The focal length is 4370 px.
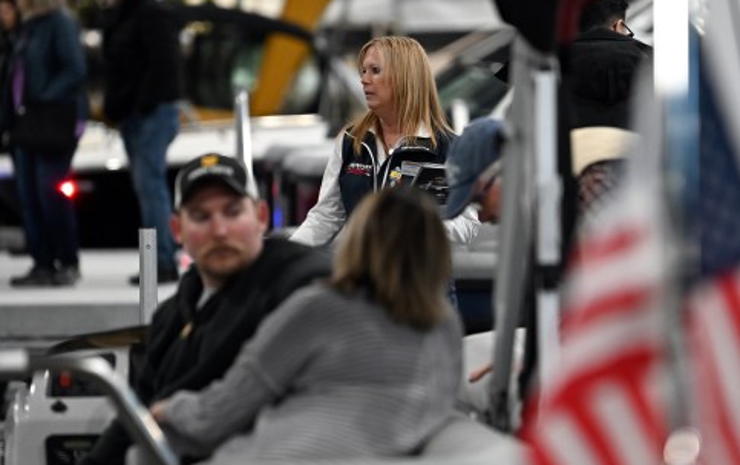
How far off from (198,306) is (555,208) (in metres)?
1.40

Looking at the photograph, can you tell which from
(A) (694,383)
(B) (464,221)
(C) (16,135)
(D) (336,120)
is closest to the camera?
(A) (694,383)

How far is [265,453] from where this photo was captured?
1010 cm

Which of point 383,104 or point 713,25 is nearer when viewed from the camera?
point 713,25

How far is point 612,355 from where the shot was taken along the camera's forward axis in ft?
30.2

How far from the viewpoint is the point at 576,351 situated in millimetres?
9284

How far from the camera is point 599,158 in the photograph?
39.6 feet

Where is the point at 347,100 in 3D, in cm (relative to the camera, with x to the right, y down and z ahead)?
(-20, -113, 3715)

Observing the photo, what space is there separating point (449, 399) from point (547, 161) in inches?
24.6

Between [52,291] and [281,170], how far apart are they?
8.57 ft

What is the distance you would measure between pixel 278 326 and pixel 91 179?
23.0m

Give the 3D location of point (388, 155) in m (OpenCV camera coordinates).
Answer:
(0.06, -0.27, 15.07)

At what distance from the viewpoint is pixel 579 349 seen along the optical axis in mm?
9270

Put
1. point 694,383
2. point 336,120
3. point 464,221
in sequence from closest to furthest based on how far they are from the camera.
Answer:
1. point 694,383
2. point 464,221
3. point 336,120

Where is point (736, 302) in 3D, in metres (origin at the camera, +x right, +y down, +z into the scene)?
(0.81, 0.15, 9.69)

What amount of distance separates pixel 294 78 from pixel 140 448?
1314 inches

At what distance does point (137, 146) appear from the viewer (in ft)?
79.6

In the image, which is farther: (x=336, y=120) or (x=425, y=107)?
(x=336, y=120)

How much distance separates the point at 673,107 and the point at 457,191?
7.18 ft

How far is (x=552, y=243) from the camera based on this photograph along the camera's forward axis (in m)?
10.5

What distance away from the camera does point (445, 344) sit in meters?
10.4

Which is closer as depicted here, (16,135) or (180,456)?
(180,456)

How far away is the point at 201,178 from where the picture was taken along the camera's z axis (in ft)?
36.7
